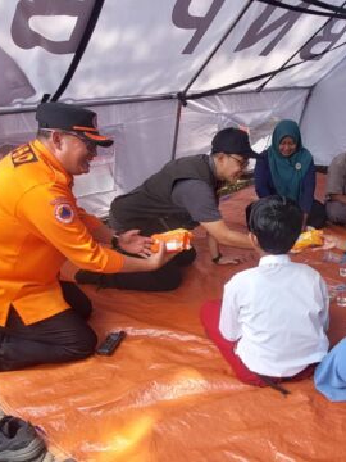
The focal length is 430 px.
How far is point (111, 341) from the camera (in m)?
2.556
